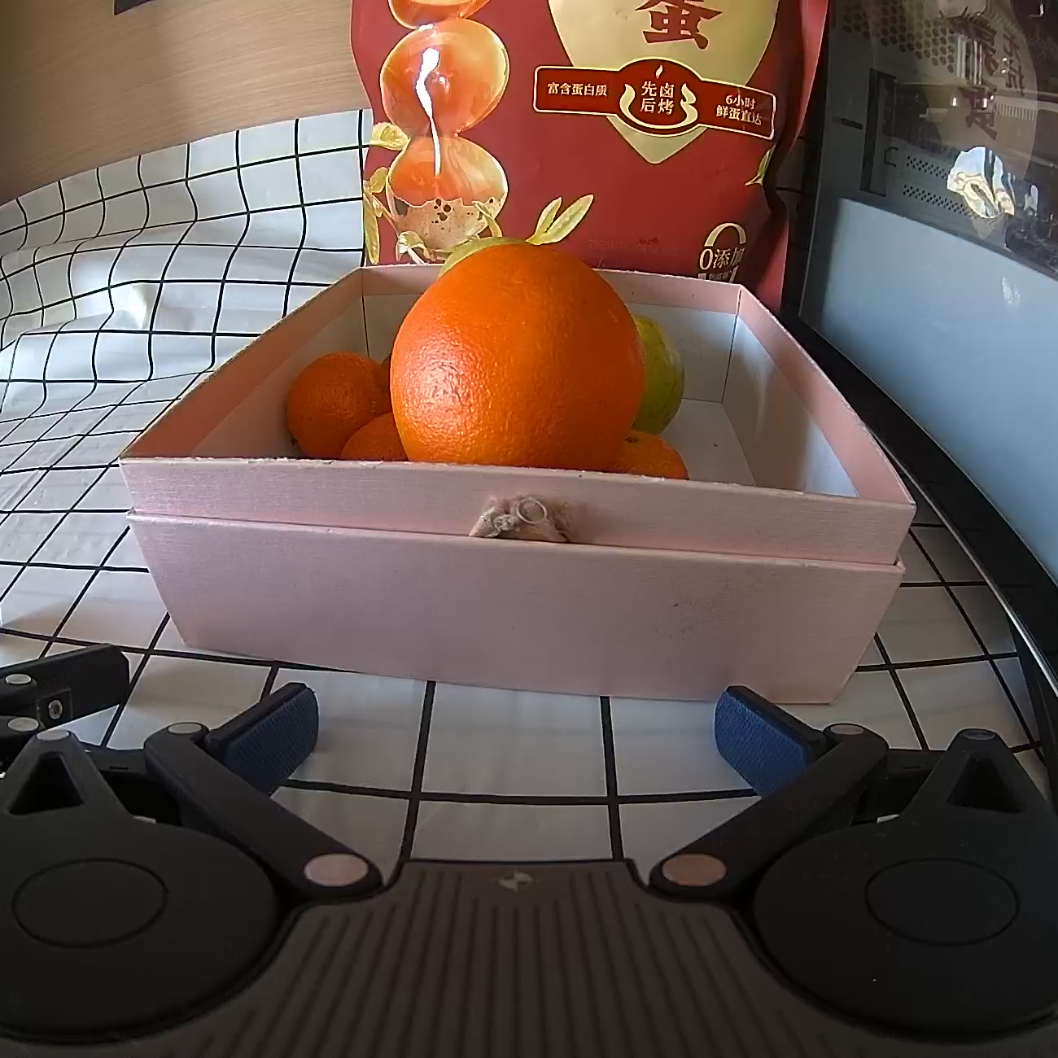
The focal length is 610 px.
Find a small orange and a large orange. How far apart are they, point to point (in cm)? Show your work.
Small orange: at (334, 395), depth ≈ 20.9 cm
Large orange: at (515, 358), depth ≈ 13.5 cm
Difference across the image ≈ 6.7 cm
Depth difference = 20.9 - 13.5 = 7.4 cm
Distance = sqrt(difference across the image^2 + depth difference^2) = sqrt(6.7^2 + 7.4^2) = 10.0 cm
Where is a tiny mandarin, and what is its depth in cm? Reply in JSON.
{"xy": [641, 453], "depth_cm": 18.9}
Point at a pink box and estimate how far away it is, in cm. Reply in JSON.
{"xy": [759, 570], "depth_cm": 12.6}
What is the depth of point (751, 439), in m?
0.239
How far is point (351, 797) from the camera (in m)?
0.133
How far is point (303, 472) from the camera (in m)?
0.125
